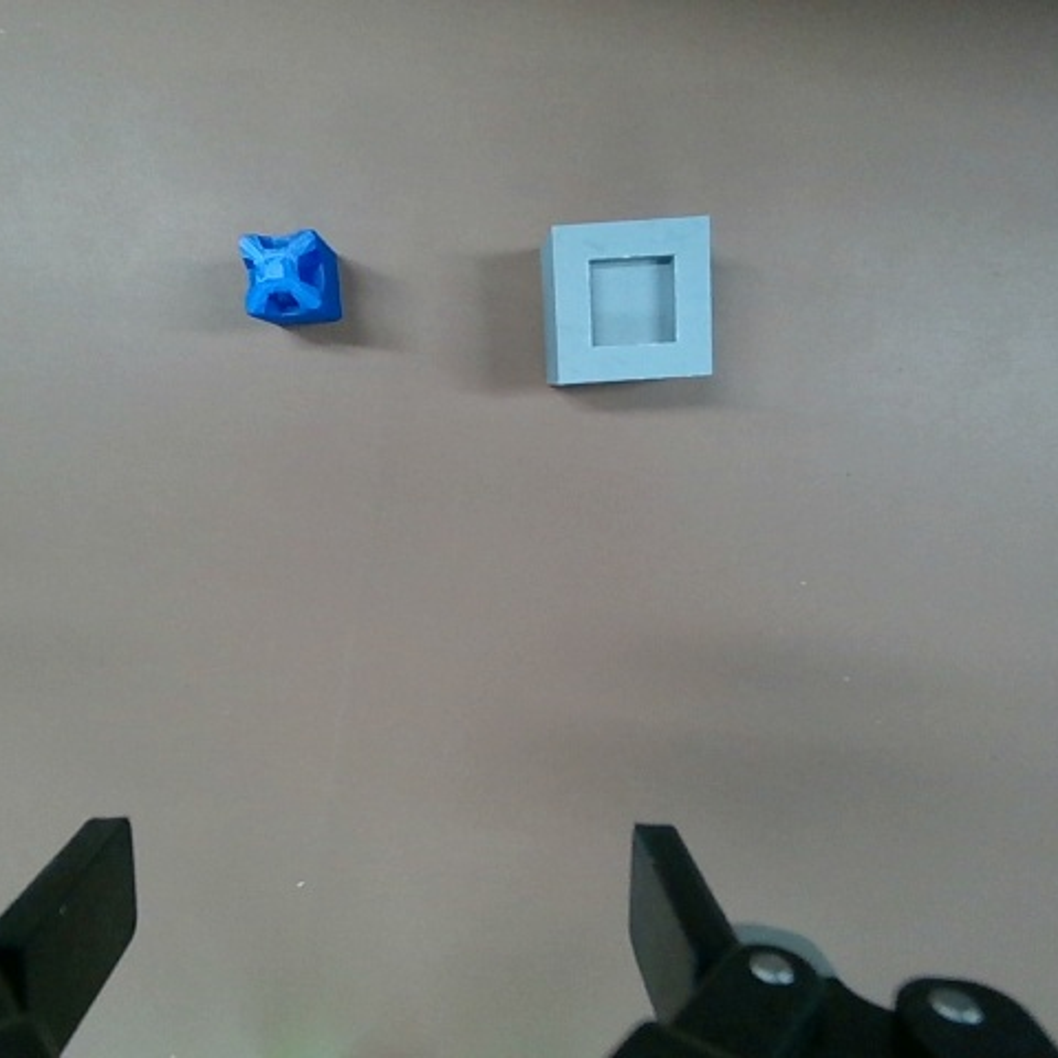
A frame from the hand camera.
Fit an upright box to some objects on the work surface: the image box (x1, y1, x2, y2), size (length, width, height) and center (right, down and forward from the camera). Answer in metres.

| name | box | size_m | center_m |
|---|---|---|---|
| small blue plastic object | [238, 229, 344, 326] | [0.049, 0.048, 0.085] | [-0.143, -0.150, 0.511] |

